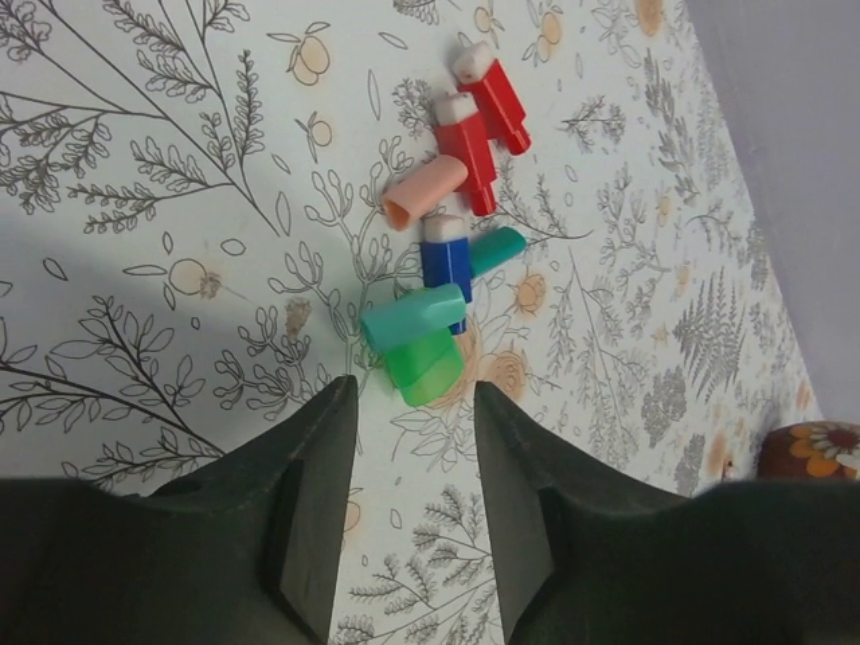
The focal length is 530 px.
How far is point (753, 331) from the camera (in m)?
0.459
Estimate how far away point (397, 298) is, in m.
0.176
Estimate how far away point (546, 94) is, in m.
0.214
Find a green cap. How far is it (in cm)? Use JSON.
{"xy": [425, 366], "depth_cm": 16.9}
